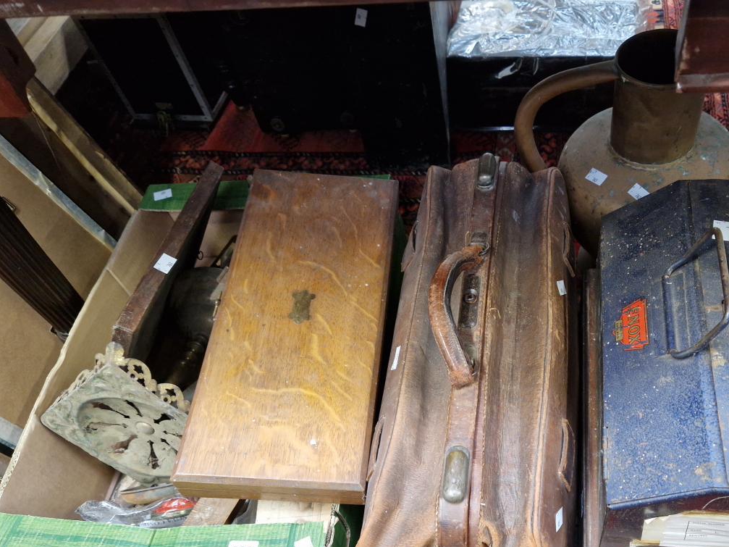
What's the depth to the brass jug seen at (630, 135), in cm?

99.5 centimetres

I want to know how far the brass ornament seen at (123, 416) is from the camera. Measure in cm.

92.1 centimetres

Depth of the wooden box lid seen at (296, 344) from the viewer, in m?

0.918 metres

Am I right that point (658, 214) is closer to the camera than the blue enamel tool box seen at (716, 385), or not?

Nope

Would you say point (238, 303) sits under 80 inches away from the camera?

Yep

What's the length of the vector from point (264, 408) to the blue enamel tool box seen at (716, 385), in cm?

46.8 centimetres

